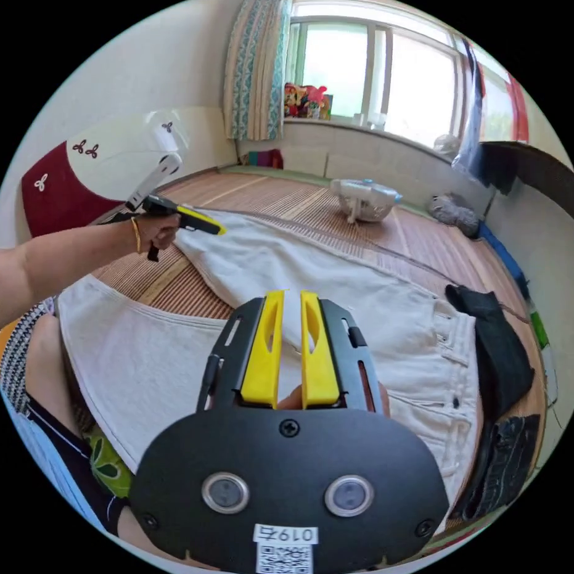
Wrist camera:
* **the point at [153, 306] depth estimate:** 14 in
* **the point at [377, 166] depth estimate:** 53 in
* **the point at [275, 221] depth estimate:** 28 in
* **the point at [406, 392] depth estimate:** 9 in
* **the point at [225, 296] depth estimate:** 15 in
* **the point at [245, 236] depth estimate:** 23 in
